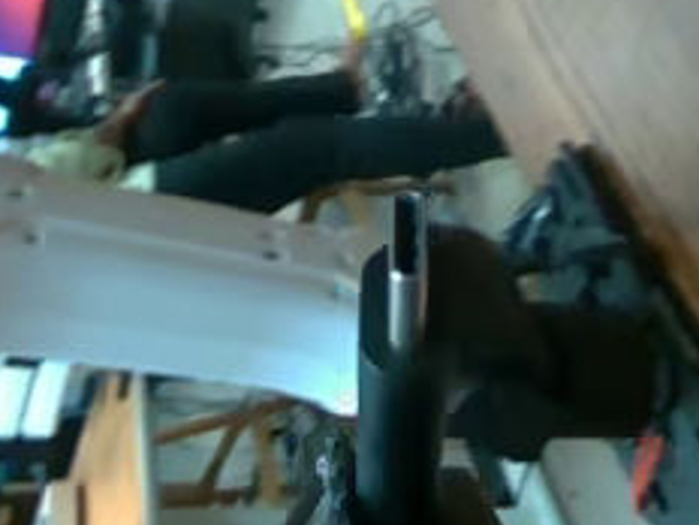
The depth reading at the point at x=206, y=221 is 0.36 m.
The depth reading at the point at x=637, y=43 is 0.53 m.
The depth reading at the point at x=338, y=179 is 2.01 m.
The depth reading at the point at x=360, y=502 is 0.08 m.
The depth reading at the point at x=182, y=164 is 2.00 m.
